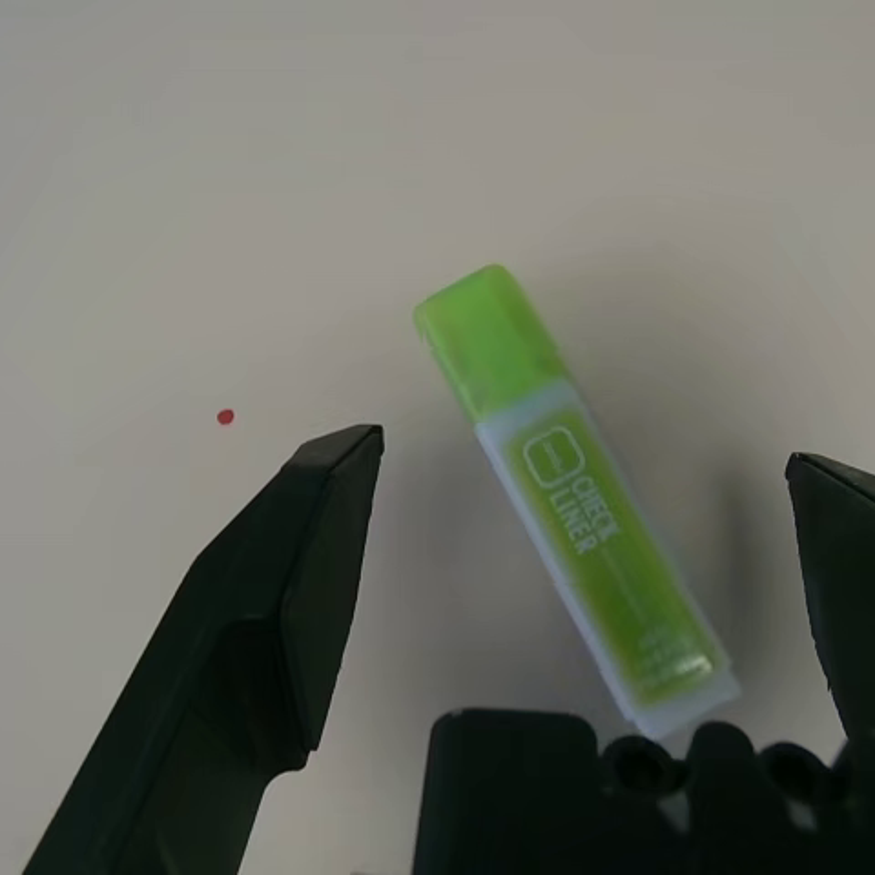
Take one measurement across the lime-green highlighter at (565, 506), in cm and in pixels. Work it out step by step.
Real size ≈ 2.3 cm
Edge pixels: (527, 528), (623, 475)
Apparent size = √((623 − 527)² + (528 − 475)²) = 110 px
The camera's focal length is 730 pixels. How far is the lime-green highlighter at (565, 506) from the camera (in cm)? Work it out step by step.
Distance = focal length × real size / apparent size = 730 × 2.3 / 110 = 15.3 cm
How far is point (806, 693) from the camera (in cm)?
14.7
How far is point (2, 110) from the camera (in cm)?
21.0
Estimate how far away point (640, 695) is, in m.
0.142
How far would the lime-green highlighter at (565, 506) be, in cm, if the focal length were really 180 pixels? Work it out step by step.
Distance = focal length × real size / apparent size = 180 × 2.3 / 110 = 3.8 cm
